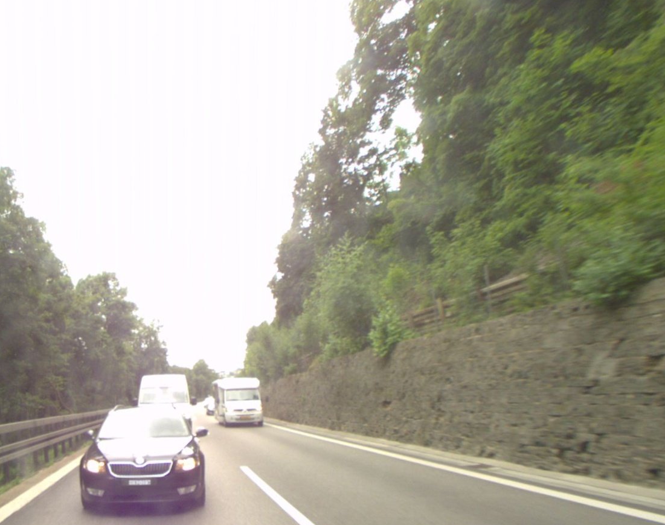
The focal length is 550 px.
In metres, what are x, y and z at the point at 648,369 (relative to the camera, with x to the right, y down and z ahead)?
(4.38, 1.68, 9.70)

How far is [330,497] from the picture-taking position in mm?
8683

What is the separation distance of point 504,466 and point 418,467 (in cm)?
158

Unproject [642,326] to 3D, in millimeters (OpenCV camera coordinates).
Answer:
(4403, 1108, 10129)

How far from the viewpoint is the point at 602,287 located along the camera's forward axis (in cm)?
1089

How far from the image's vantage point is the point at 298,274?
57.2 m

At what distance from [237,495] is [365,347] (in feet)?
47.5

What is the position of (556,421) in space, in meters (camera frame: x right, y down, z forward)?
(3.73, 2.84, 10.86)

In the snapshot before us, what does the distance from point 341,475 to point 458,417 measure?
412 cm

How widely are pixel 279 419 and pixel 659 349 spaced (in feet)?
85.9

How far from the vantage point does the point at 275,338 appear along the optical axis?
40.0m

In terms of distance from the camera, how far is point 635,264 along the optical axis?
10413 millimetres

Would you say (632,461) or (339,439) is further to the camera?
(339,439)

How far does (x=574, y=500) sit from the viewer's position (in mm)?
8857

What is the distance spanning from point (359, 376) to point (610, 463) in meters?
12.2

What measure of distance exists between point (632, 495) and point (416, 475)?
3413 millimetres

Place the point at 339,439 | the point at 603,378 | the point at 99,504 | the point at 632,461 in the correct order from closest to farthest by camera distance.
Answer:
the point at 99,504 < the point at 632,461 < the point at 603,378 < the point at 339,439

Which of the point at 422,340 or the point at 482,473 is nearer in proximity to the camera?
the point at 482,473

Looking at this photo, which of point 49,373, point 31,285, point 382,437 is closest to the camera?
point 382,437

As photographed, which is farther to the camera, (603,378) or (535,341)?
(535,341)

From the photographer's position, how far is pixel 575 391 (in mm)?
10737

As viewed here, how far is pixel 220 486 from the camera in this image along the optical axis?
9.39m

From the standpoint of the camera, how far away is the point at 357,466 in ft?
41.1
